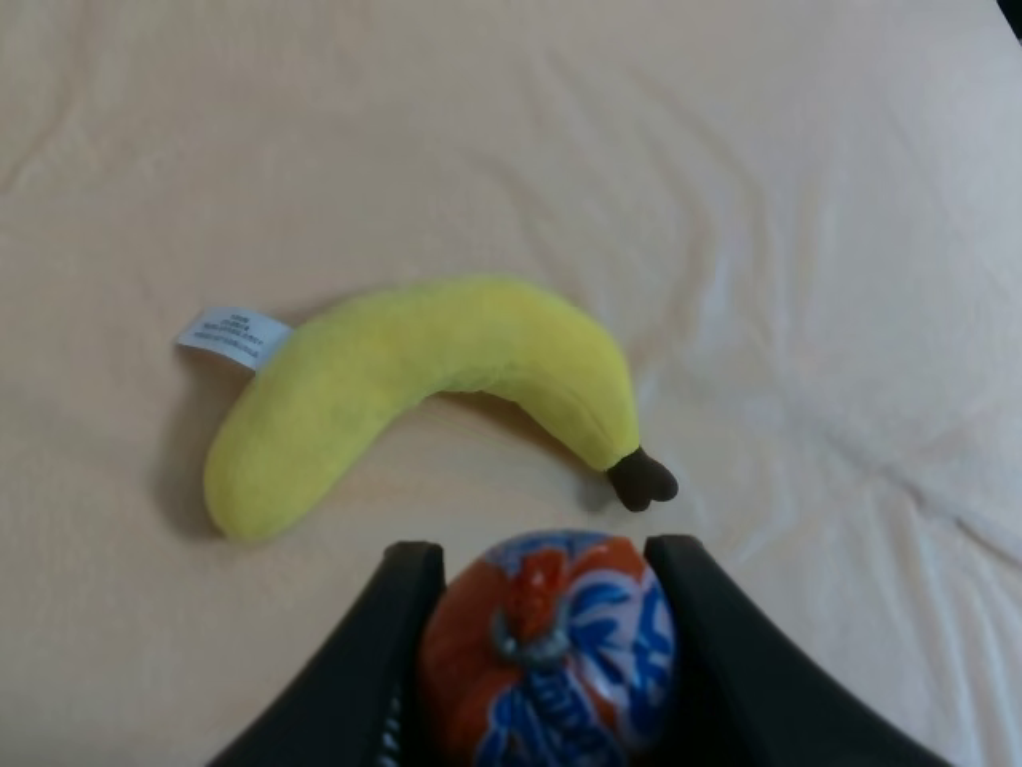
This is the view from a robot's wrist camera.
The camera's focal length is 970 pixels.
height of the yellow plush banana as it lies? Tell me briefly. I'd say 0.048 m.
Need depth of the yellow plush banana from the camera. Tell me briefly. Approximately 0.309 m.
